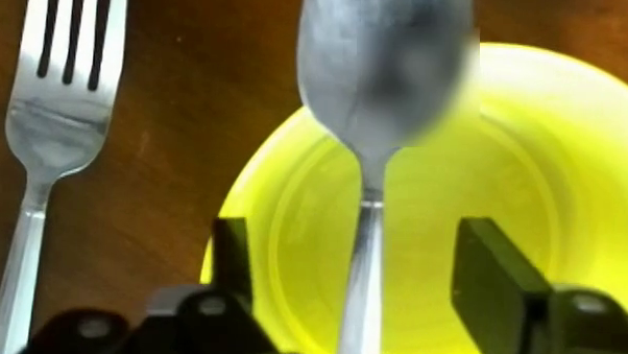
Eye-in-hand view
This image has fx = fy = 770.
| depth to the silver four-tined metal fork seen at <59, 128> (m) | 0.20 |
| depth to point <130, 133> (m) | 0.21 |
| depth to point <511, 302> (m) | 0.14 |
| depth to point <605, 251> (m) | 0.22 |
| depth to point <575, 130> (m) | 0.21 |
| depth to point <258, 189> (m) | 0.19 |
